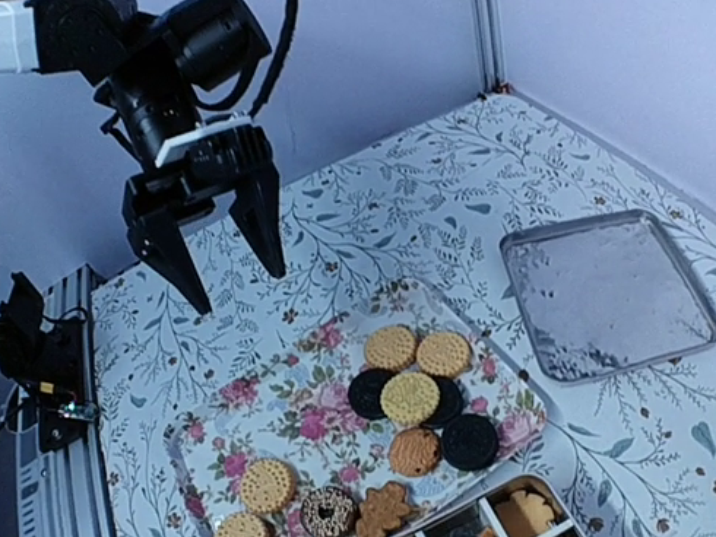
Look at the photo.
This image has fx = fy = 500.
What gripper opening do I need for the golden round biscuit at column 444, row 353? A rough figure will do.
Approx. 5 centimetres

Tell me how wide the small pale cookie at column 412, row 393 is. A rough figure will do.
Approx. 5 centimetres

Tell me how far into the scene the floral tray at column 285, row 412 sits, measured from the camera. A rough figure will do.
Approx. 44 centimetres

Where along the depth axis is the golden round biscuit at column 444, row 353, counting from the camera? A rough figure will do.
Approx. 43 centimetres

